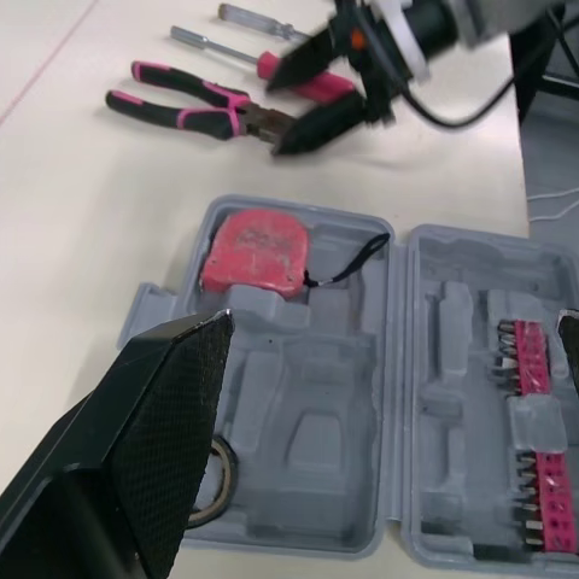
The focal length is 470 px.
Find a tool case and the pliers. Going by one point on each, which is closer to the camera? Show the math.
Tool case: pixel (364, 416), depth ≈ 25.6 cm
Pliers: pixel (233, 117), depth ≈ 35.5 cm
Comparison: 25.6 < 35.5
Answer: tool case
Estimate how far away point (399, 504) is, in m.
0.225
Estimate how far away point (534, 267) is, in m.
0.325
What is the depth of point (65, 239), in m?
0.305
